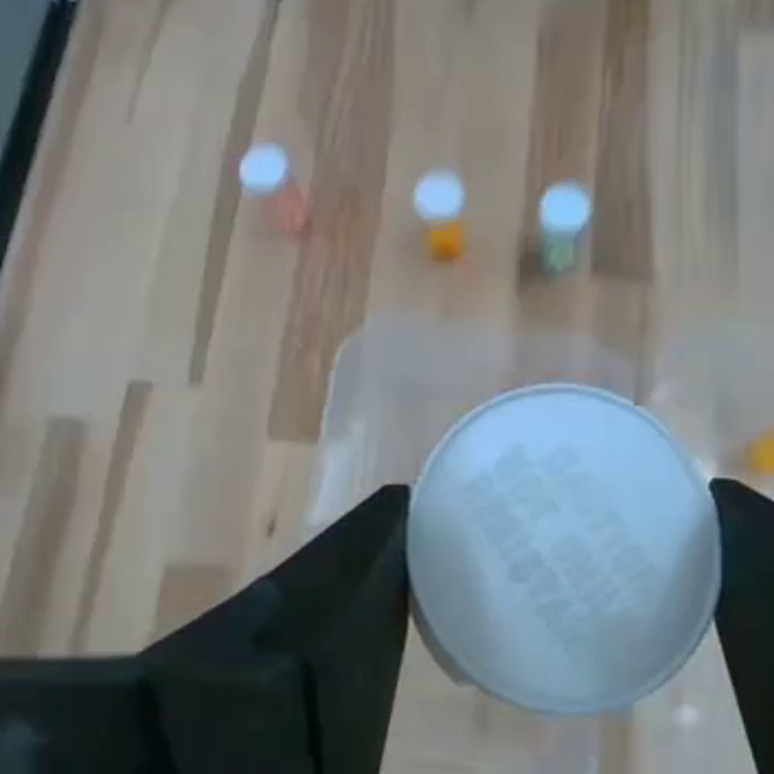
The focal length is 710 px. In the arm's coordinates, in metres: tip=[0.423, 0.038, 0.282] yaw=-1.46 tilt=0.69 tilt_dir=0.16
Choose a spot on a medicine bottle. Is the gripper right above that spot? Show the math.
Medicine bottle: pixel (566, 542)
Spot straight below the gripper: (530, 503)
Offset right in the picture ≈ 0.004 m
Offset up in the picture ≈ -0.008 m
Picture right, in the arm's axes = (cos(yaw), sin(yaw)) = (cos(-1.46), sin(-1.46)) = (0.111, -0.994)
Picture up, in the arm's axes = (-sin(yaw), cos(yaw)) = (0.994, 0.111)
Move = offset right × picture right + offset up × picture up = 0.004 × (0.111, -0.994) + (-0.008) × (0.994, 0.111) = (-0.008, -0.005) m
New position = tip + move = (0.423, 0.038) + (-0.008, -0.005) = (0.415, 0.033) m
Length of the move = √((-0.008)² + (-0.005)²) = 0.009 m
Lined up (within 0.02 m)? 0.009 < 0.02, so yes
